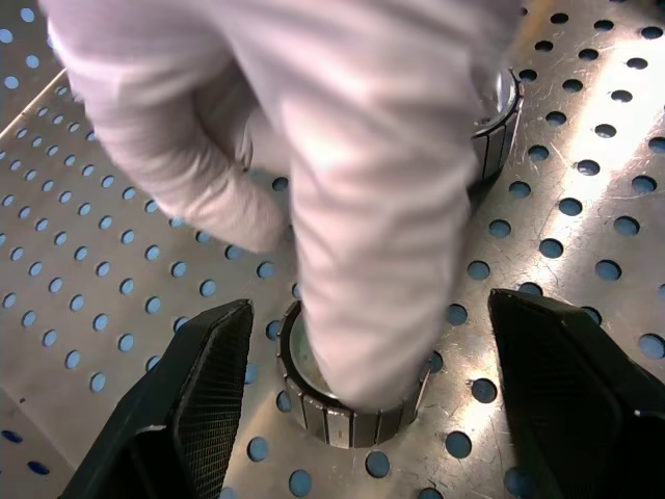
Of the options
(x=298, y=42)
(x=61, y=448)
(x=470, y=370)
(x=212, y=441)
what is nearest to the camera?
(x=298, y=42)

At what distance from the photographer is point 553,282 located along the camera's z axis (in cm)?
11.8

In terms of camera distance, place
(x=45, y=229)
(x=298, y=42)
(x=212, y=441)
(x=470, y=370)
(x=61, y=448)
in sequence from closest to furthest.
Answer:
(x=298, y=42) < (x=212, y=441) < (x=470, y=370) < (x=61, y=448) < (x=45, y=229)

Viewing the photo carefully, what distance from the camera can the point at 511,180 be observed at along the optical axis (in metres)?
0.13

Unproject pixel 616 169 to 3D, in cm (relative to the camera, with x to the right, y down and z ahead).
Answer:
(8.8, -2.6, 12.7)

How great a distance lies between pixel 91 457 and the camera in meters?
0.06

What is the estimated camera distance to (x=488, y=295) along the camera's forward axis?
0.12 m

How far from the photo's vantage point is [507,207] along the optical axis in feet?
0.43

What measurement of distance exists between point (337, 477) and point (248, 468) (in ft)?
0.09

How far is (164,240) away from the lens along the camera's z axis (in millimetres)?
158

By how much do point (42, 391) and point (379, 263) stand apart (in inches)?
5.71

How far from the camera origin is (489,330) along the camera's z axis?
11.6 centimetres

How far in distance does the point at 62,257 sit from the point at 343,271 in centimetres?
15.6

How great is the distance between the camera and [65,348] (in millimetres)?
149

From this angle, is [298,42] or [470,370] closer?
[298,42]

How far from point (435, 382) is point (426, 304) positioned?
0.185 ft

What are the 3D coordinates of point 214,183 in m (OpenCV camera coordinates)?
(-0.029, -0.017, 0.101)

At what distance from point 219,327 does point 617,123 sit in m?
0.14

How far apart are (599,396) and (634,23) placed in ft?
0.50

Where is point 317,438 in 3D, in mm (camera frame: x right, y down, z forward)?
(-5, 52, 114)

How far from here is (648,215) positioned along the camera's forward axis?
11.9 cm

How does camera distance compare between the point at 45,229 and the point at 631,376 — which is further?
the point at 45,229

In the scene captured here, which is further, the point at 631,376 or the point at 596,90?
the point at 596,90
